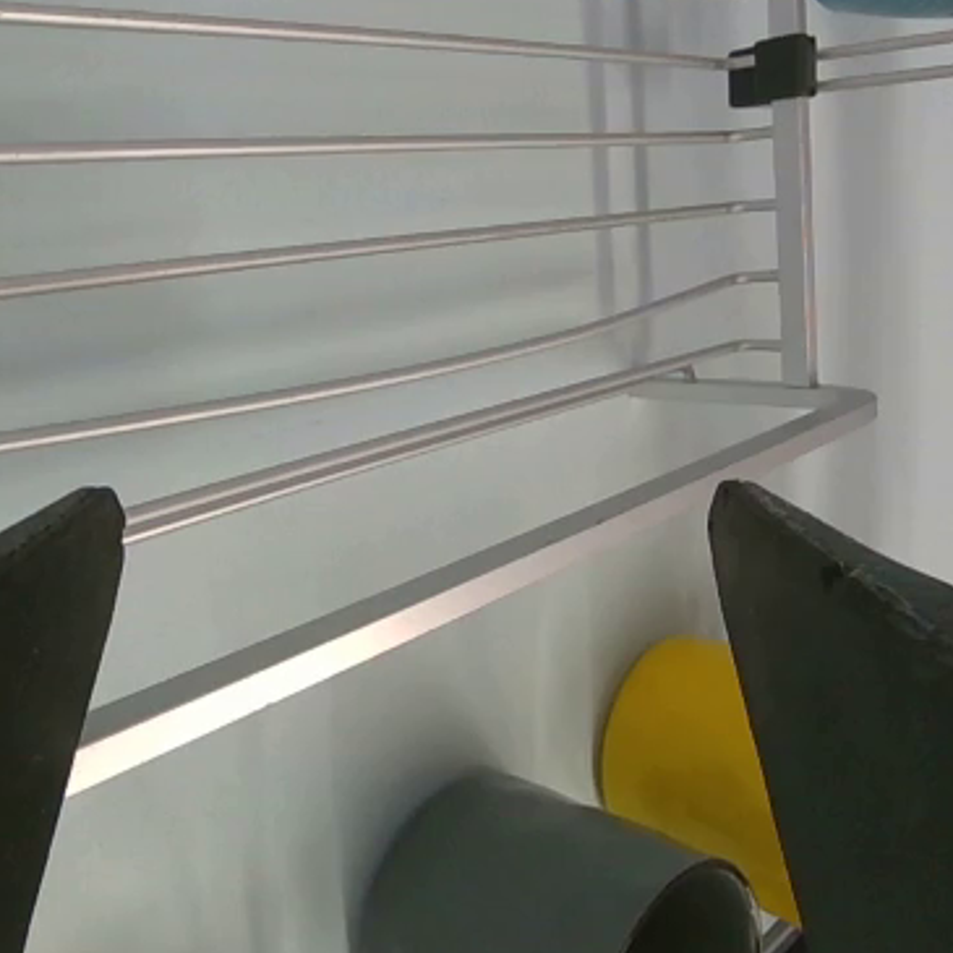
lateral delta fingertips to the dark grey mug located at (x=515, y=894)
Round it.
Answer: Right by 1 inch
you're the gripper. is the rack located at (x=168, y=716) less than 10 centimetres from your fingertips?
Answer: Yes
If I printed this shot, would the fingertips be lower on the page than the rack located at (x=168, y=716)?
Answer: No
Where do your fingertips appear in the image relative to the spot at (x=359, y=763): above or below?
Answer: Above
